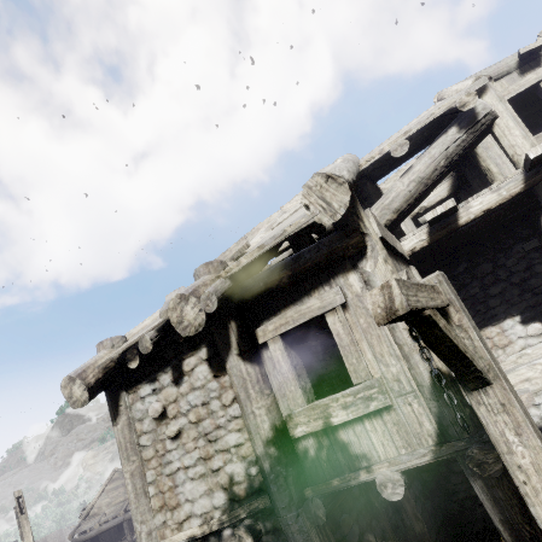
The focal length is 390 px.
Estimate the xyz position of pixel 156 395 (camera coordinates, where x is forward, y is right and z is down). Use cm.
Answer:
(599, -184, 201)

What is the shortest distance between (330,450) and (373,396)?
92 centimetres

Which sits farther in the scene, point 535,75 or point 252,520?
point 535,75

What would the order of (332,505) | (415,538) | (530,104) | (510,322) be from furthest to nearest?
(530,104)
(510,322)
(415,538)
(332,505)

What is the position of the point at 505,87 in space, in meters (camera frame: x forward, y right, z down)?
(8.68, 4.95, -3.82)

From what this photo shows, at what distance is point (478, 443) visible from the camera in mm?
3687

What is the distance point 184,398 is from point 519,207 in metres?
6.65

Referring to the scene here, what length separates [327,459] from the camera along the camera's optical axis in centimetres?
456

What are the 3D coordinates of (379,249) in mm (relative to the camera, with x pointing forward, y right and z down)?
(4718, 1305, -235)

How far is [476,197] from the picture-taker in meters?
6.43

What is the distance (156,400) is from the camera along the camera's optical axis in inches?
233

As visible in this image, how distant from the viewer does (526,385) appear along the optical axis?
5670mm

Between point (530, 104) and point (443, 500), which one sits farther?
point (530, 104)

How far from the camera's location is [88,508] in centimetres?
3283

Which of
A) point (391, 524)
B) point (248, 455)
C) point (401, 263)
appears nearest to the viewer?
point (248, 455)

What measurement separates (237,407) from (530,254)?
668 centimetres

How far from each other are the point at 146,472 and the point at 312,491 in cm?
285

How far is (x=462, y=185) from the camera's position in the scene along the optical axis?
509 inches

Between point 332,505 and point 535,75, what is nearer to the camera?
point 332,505

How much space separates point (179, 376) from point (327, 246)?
3.01 meters

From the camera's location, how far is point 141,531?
18.0ft

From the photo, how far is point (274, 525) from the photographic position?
459 centimetres

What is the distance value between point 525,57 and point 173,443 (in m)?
10.1
